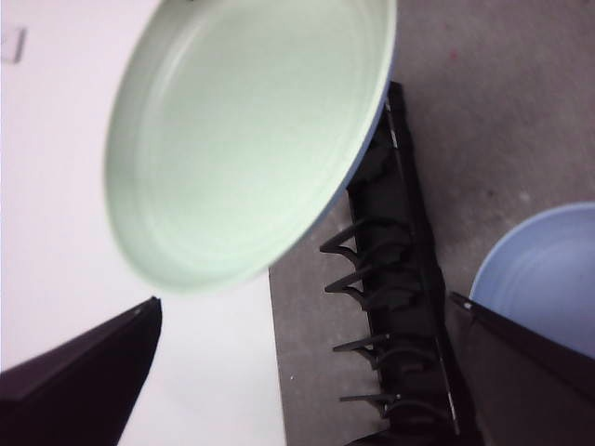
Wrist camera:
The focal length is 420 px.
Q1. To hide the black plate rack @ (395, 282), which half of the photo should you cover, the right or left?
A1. Right

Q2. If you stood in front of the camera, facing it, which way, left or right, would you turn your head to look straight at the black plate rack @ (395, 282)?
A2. Left

